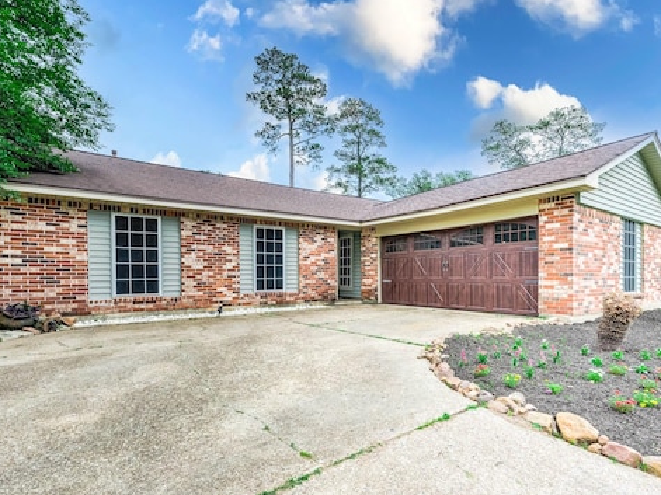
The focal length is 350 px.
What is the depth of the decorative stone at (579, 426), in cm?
237.9
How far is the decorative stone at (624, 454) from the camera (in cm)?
209.0
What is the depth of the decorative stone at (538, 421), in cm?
255.7
